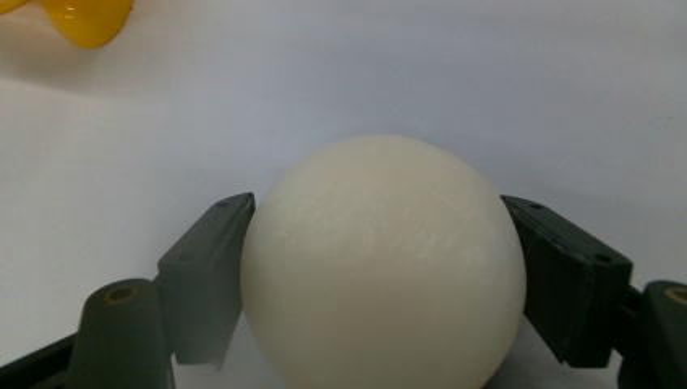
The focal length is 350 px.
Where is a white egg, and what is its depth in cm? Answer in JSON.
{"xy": [383, 265], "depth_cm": 7.0}
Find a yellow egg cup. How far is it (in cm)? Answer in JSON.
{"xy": [89, 20], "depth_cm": 14.3}
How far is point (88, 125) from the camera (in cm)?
14.1
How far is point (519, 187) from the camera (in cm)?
11.5
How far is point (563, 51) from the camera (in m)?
0.127
